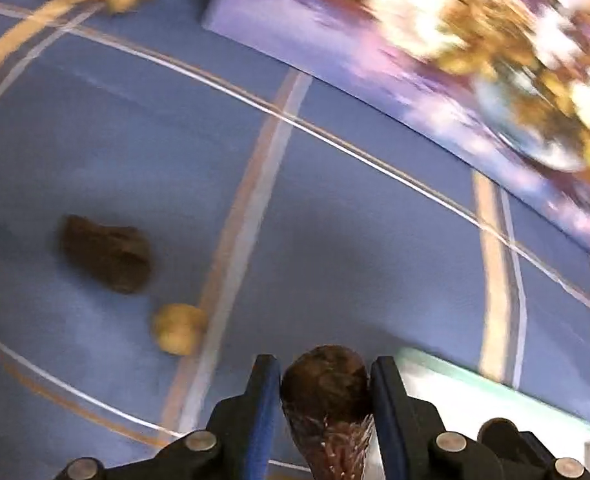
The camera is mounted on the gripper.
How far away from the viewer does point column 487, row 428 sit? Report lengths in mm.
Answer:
149 millimeters
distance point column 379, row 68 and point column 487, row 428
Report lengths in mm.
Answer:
281 millimeters
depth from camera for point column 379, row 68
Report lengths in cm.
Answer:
30.9 centimeters
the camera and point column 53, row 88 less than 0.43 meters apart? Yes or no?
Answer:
yes
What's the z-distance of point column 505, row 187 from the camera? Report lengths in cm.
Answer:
37.3 centimeters
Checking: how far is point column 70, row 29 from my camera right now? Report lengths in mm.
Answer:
245 millimeters
